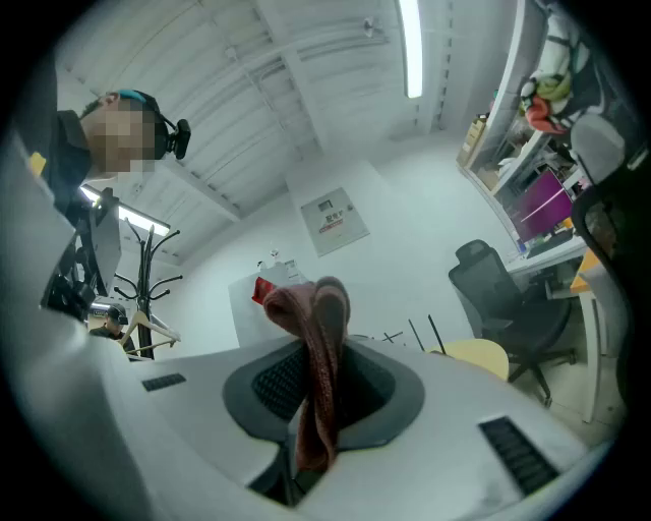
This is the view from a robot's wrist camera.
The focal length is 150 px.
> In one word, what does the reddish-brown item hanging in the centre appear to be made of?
Fabric
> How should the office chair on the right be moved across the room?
Roll it gently by its backrest.
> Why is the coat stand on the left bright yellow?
It is black, not yellow.
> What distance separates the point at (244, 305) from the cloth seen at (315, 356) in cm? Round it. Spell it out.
ninety-nine centimetres
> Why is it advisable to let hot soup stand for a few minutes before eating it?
Letting it cool helps to prevent burns to the mouth.
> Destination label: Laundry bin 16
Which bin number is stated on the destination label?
The label states bin number 16.
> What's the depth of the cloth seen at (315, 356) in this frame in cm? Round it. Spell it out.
eight centimetres
